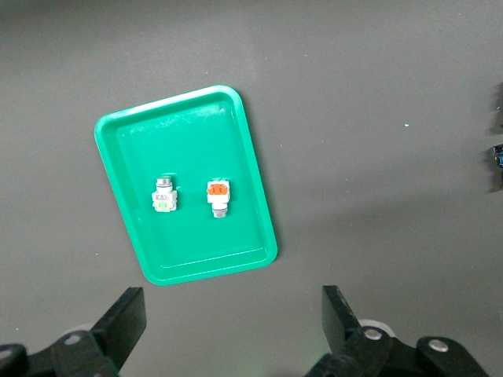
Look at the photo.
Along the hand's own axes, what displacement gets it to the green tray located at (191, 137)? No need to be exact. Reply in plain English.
To bring the fingertips to the green tray, the gripper must move 0.10 meters to the left, 0.13 meters up and 0.39 meters forward.
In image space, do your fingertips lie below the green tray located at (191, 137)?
Yes.
